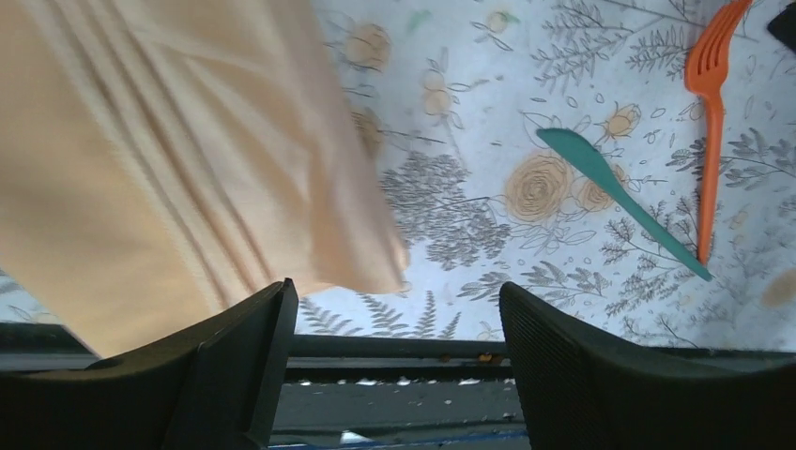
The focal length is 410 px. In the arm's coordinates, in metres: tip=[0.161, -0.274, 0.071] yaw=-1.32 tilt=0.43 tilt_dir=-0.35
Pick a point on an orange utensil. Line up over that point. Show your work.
Orange utensil: pixel (709, 56)
Spot straight below the gripper: (365, 210)
Gap right in the picture ≈ 0.176 m
Gap up in the picture ≈ 0.067 m
Picture right, in the arm's axes = (cos(yaw), sin(yaw)) = (cos(-1.32), sin(-1.32)) = (0.248, -0.969)
Picture up, in the arm's axes = (-sin(yaw), cos(yaw)) = (0.969, 0.248)
Move = gap right · picture right + gap up · picture up = 0.176 · (0.248, -0.969) + 0.067 · (0.969, 0.248) = (0.109, -0.154) m
Goal = tip + move = (0.161, -0.274) + (0.109, -0.154) = (0.270, -0.428) m
Distance to move = √(0.109² + (-0.154)²) = 0.189 m
Lined up before moving (within 0.02 m)? 0.189 ≥ 0.02, so no
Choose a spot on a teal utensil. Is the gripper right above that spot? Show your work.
Teal utensil: pixel (565, 141)
Spot straight below the gripper: (365, 210)
Gap right in the picture ≈ 0.106 m
Gap up in the picture ≈ 0.028 m
Picture right, in the arm's axes = (cos(yaw), sin(yaw)) = (cos(-1.32), sin(-1.32)) = (0.248, -0.969)
Picture up, in the arm's axes = (-sin(yaw), cos(yaw)) = (0.969, 0.248)
Move = gap right · picture right + gap up · picture up = 0.106 · (0.248, -0.969) + 0.028 · (0.969, 0.248) = (0.053, -0.096) m
Goal = tip + move = (0.161, -0.274) + (0.053, -0.096) = (0.214, -0.370) m
Distance to move = √(0.053² + (-0.096)²) = 0.110 m
Lined up (within 0.02 m)? 0.110 ≥ 0.02, so no
